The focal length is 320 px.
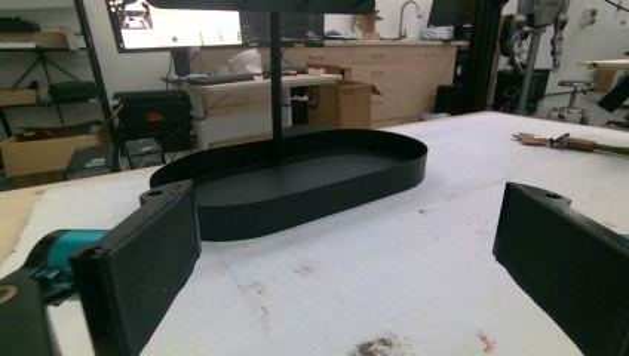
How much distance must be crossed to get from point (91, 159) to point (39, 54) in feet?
5.44

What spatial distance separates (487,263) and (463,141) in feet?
1.05

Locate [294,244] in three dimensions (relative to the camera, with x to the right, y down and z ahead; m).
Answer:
(-0.014, 0.049, 0.234)

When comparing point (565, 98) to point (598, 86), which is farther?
point (565, 98)

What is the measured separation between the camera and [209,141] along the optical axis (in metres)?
1.90

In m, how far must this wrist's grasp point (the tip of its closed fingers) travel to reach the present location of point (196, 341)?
0.11

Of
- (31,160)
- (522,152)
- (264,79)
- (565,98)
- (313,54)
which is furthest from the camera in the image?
(565,98)

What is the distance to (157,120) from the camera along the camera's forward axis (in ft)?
8.20

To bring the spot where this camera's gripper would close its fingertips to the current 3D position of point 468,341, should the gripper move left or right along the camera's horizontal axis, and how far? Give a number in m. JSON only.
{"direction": "right", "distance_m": 0.064}

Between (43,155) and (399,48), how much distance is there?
294.2cm

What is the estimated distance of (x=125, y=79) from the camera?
8.420ft

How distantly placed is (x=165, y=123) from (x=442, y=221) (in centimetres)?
263.4

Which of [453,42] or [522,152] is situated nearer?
[522,152]

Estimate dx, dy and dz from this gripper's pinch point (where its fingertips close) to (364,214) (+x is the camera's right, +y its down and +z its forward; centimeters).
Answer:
(3.3, 2.5, 16.2)

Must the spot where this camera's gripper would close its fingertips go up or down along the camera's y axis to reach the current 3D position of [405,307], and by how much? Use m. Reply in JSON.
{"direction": "down", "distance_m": 0.065}

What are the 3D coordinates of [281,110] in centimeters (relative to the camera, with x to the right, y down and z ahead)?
(-3.7, -7.6, 36.8)

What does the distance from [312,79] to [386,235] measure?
154.9cm

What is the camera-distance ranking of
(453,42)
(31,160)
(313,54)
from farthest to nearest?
1. (453,42)
2. (313,54)
3. (31,160)

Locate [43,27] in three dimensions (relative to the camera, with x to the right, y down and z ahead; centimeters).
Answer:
(-188.6, -104.5, 223.3)

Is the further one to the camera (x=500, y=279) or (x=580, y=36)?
(x=580, y=36)

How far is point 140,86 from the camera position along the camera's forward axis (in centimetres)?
262.9

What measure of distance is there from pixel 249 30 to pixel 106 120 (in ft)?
4.30

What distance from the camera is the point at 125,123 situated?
2448 mm

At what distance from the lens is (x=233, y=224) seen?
236 millimetres

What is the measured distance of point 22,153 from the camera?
188.0 centimetres

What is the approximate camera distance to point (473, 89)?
1.45 m

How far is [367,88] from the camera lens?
2442 millimetres
